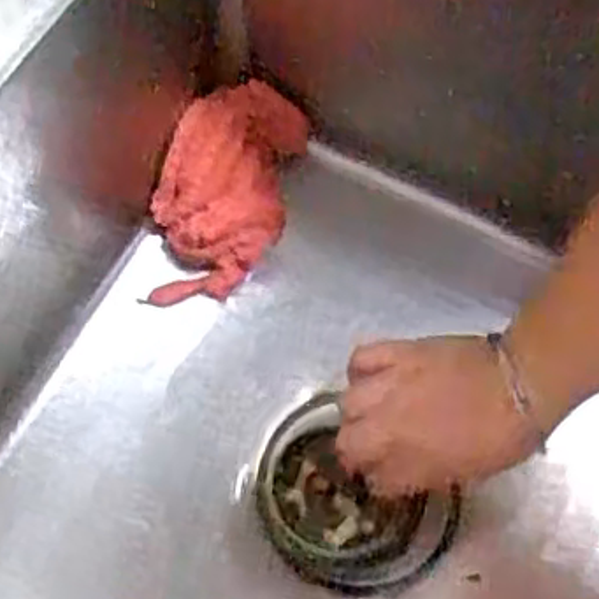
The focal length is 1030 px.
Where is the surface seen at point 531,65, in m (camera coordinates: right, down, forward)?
(0.129, -0.130, 0.578)

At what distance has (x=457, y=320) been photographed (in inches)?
25.94

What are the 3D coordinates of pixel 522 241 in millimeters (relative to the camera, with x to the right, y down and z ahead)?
(141, -37, 667)

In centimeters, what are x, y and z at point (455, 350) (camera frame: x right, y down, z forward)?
(8.0, 2.6, 54.3)

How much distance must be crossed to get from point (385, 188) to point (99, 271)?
197 mm

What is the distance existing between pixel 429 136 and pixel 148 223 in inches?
7.58

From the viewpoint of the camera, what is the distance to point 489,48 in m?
0.577

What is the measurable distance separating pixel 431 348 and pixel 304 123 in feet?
0.683

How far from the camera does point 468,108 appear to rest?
622mm

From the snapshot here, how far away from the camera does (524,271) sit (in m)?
0.663

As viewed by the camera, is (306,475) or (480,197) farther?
(480,197)

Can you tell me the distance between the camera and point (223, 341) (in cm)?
65.9

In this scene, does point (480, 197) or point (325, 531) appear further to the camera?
point (480, 197)

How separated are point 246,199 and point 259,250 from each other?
3.4cm

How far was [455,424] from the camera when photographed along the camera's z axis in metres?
0.531

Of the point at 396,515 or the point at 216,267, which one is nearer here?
the point at 396,515

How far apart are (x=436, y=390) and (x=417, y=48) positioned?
0.662ft

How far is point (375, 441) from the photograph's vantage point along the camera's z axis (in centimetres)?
53.5

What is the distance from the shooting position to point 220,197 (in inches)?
26.38

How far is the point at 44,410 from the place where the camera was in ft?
2.090

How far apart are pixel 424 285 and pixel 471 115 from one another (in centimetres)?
11.5
